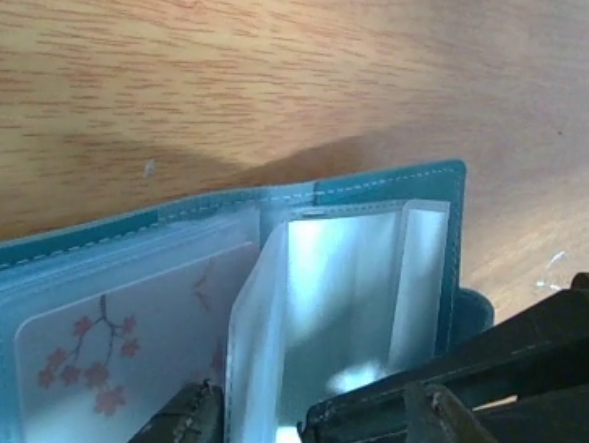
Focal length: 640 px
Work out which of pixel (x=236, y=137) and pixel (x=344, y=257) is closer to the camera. pixel (x=236, y=137)
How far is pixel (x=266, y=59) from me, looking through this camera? 14.2 cm
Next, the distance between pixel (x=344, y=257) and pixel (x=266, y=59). 5.6 cm
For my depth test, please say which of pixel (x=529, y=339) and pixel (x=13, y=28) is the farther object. pixel (x=529, y=339)
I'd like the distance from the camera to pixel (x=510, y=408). 13.2 cm
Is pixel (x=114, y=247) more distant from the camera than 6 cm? yes
